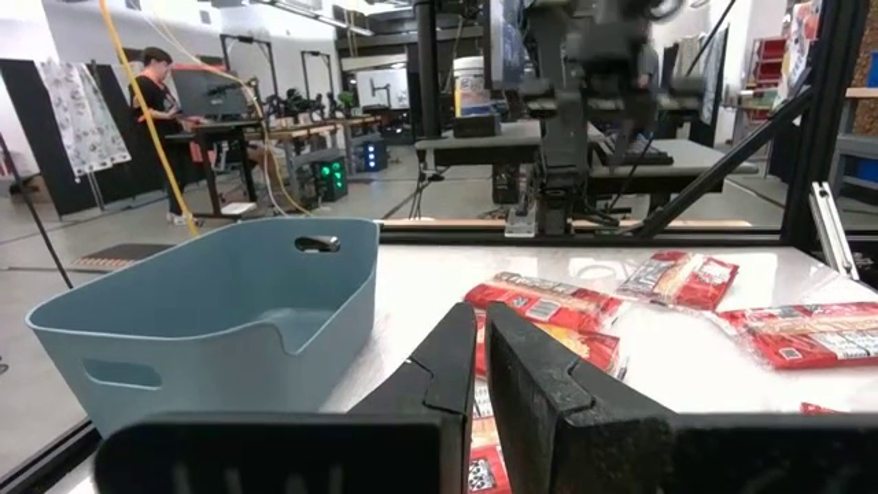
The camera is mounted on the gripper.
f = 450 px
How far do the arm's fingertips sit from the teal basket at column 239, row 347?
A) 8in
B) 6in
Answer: A)
